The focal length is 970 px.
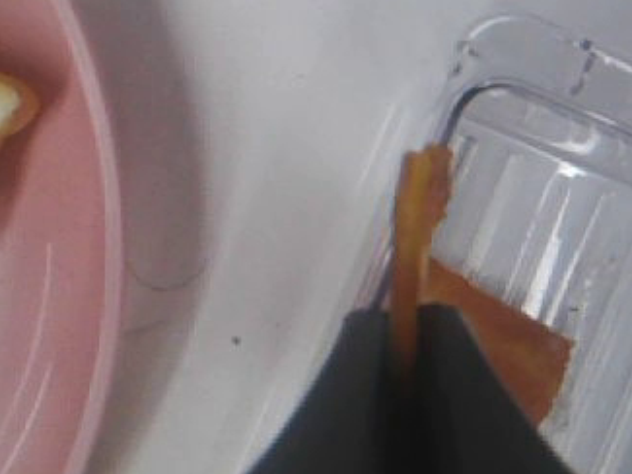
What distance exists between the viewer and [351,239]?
20.0cm

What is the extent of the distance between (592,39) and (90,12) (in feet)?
0.331

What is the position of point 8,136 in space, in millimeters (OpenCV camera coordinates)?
(-55, -18, 179)

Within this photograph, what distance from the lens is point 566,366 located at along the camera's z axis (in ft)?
0.662

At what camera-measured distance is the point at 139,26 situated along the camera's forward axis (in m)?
0.190

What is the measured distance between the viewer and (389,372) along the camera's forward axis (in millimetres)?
104

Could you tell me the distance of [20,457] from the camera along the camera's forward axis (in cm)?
18.7

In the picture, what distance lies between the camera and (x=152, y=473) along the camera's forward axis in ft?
0.672

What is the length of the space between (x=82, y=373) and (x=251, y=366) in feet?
0.122

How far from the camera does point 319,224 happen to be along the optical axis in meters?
0.199

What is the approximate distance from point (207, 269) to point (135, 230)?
1.6cm

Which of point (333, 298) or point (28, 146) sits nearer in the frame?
point (28, 146)

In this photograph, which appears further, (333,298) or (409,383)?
(333,298)

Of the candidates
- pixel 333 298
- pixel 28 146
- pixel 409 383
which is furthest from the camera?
pixel 333 298

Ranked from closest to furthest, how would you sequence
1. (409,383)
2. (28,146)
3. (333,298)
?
(409,383)
(28,146)
(333,298)

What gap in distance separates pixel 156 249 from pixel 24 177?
29 millimetres

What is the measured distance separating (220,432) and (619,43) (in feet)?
0.375

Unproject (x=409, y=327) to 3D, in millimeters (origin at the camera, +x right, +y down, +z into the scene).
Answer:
(11, 10, 112)

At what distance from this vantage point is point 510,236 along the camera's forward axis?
0.660 feet

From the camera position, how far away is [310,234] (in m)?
0.199

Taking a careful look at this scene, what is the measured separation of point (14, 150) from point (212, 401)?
6.3 cm

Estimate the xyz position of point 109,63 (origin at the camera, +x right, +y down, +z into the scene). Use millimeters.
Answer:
(-40, -34, 191)
